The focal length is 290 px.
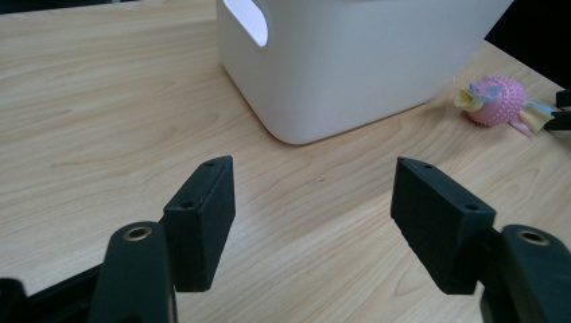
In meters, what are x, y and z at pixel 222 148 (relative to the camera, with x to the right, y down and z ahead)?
(-0.057, -0.012, 0.268)

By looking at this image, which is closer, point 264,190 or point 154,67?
point 264,190

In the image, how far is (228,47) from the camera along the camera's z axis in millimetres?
288

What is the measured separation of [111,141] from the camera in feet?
0.820

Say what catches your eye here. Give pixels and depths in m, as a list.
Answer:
- tub (350, 61): 0.210 m

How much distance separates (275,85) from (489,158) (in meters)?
0.262

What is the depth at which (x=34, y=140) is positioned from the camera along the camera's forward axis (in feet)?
0.777

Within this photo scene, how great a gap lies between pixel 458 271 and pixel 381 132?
0.861ft

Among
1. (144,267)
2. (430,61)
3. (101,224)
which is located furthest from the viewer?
(430,61)

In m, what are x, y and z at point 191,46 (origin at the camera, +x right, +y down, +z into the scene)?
(-0.114, -0.140, 0.352)

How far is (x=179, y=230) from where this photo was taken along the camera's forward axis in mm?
70

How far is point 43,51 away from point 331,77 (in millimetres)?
302

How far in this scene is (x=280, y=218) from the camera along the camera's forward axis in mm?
237

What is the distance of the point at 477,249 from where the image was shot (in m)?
0.070

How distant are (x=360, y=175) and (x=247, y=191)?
10.9 cm

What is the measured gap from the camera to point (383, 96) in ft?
0.913

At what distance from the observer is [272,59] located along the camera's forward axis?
0.713 ft

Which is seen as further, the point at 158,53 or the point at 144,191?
the point at 158,53
